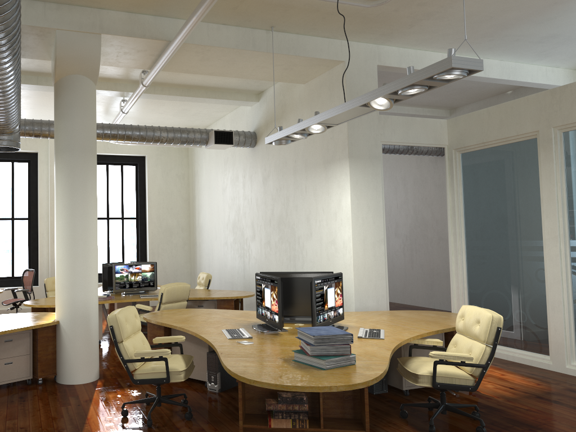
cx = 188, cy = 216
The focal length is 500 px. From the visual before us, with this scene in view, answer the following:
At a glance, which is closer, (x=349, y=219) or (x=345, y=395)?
(x=345, y=395)

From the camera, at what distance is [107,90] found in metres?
8.62

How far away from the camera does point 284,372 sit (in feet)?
11.3

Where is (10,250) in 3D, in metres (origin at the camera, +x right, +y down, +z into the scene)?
(-6.58, 1.28, 18.44)

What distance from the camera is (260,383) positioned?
323 cm

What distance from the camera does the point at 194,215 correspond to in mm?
13101

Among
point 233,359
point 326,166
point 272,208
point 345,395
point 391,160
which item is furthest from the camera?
point 391,160

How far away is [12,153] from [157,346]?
8691 mm

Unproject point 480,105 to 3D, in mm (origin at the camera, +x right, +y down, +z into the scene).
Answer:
(6032, -2281, 10295)

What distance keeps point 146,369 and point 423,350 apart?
295 cm

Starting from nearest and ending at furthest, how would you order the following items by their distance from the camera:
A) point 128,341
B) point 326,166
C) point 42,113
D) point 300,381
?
point 300,381 < point 128,341 < point 326,166 < point 42,113

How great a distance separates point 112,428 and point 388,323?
302cm

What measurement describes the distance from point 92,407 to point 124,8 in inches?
177

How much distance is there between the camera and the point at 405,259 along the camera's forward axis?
12326mm

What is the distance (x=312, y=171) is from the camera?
779 cm

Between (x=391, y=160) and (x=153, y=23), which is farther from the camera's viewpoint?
(x=391, y=160)

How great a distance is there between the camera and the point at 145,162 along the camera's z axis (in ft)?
43.5

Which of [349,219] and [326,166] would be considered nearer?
[349,219]

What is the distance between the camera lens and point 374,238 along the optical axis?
6.99 m

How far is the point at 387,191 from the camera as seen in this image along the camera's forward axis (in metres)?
12.9

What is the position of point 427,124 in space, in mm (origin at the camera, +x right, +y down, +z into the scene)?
(3548, -1366, 7409)

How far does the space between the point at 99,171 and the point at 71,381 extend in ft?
50.8

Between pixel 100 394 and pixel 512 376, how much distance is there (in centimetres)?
478
